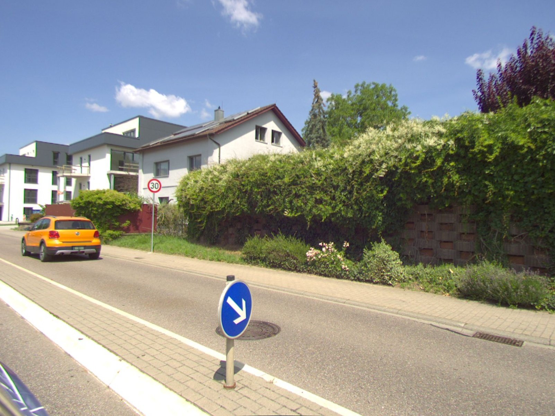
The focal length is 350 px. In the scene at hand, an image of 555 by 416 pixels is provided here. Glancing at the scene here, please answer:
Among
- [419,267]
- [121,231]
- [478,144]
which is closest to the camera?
[478,144]

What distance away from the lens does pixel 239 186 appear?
37.3 feet

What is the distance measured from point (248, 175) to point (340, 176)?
125 inches

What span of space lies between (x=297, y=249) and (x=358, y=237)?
1690 millimetres

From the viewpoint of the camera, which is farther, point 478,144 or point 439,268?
point 439,268

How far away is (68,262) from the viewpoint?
11254 millimetres

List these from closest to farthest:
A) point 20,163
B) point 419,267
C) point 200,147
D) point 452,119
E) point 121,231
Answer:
1. point 452,119
2. point 419,267
3. point 121,231
4. point 200,147
5. point 20,163

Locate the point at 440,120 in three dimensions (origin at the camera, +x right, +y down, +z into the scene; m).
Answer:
(3.62, -1.89, 7.61)

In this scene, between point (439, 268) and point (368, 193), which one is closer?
point (439, 268)

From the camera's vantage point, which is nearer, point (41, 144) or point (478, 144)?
point (478, 144)

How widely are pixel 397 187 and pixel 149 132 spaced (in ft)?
145

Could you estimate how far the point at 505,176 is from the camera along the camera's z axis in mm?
6669

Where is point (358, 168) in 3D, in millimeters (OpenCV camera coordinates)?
(2031, -966, 8604)

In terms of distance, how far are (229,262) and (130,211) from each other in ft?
31.6

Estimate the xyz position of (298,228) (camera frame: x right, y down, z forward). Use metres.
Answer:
(0.66, 0.63, 10.69)

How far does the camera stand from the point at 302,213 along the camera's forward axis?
9852 mm

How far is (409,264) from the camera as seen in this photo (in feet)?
26.0

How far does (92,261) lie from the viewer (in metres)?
11.4

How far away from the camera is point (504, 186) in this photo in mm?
6758

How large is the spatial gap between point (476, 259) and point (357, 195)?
117 inches

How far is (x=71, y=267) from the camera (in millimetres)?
10169

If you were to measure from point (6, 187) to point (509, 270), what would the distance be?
2909 inches

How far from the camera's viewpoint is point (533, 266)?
22.3 feet
